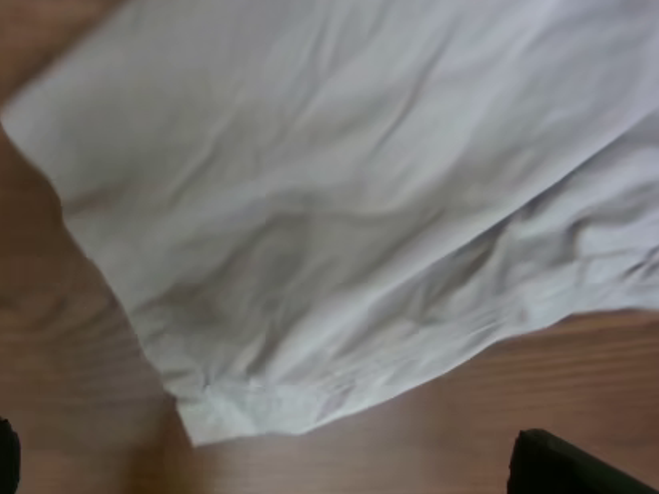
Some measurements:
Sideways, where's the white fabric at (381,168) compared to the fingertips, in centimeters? 6.3 centimeters to the right
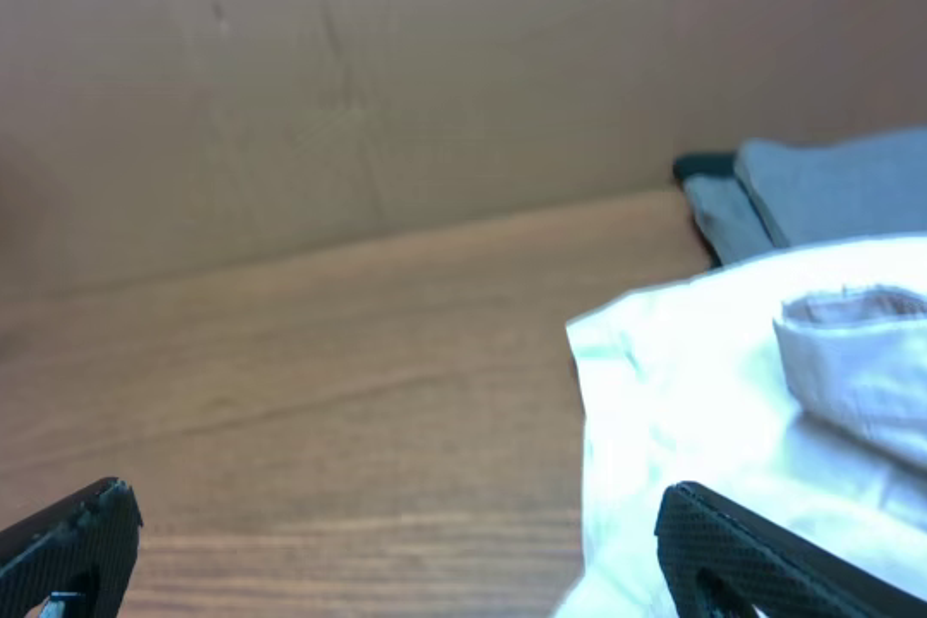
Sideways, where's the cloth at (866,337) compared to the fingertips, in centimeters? 16.4 centimeters to the right
